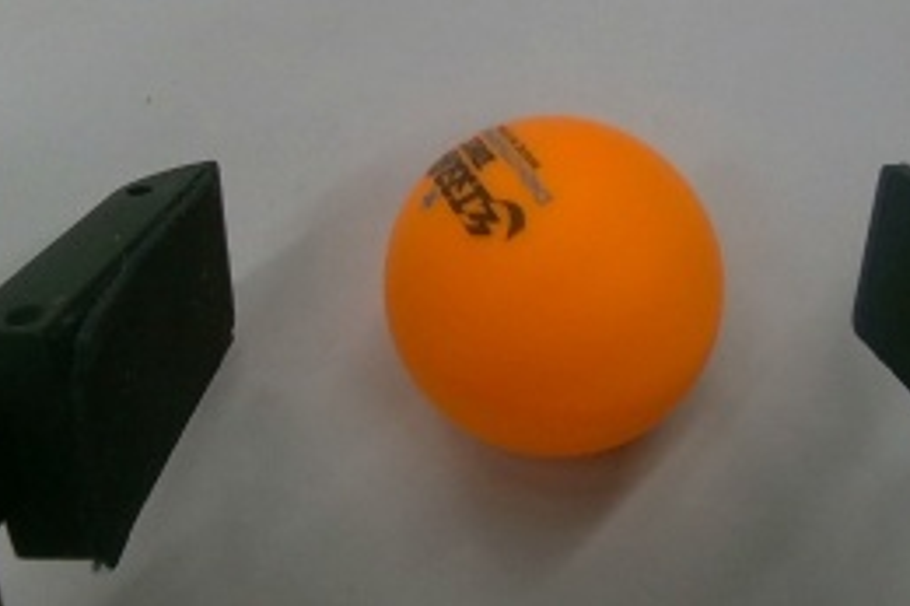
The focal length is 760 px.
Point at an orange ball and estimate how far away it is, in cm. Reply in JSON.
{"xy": [554, 264], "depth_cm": 7.4}
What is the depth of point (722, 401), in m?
0.108
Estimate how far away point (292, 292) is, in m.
0.110
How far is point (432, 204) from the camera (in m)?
0.081
